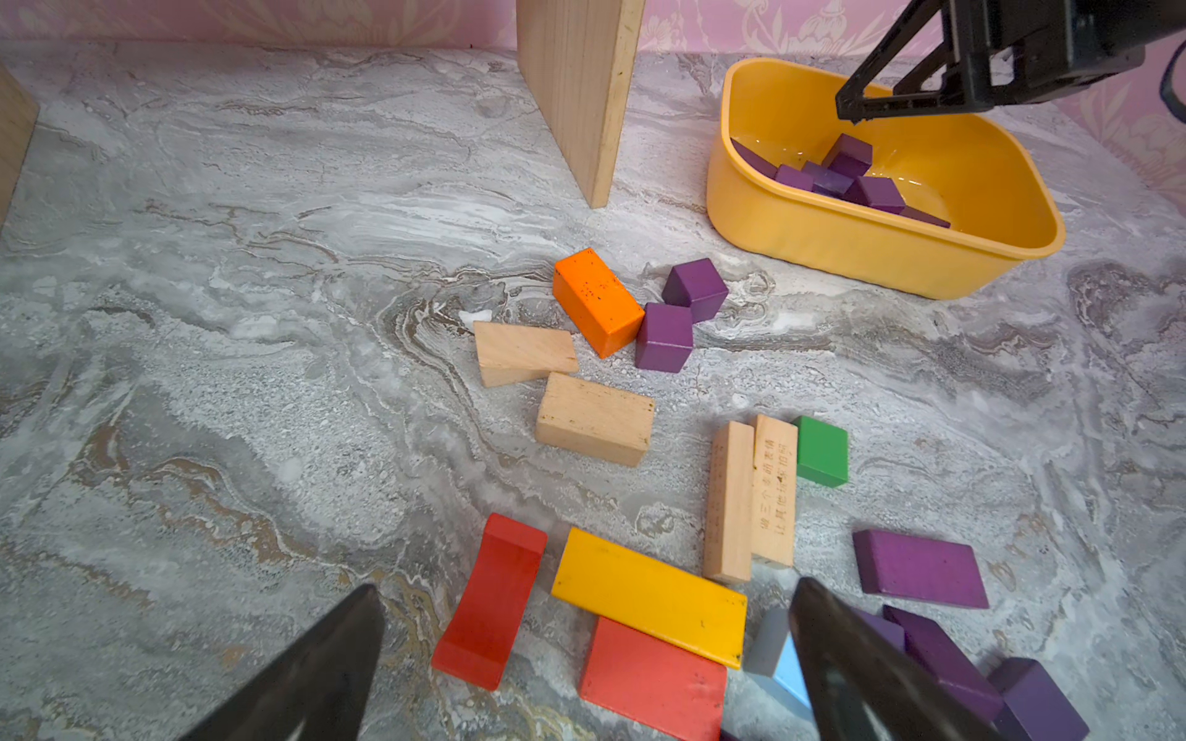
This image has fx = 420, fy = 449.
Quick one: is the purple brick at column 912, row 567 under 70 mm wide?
yes
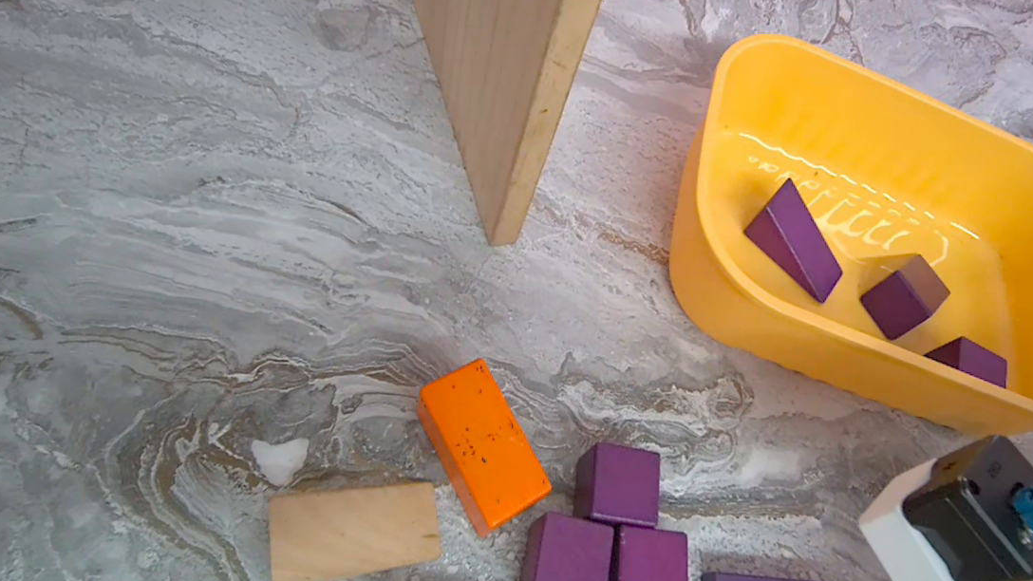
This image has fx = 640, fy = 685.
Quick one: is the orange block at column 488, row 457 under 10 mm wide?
no
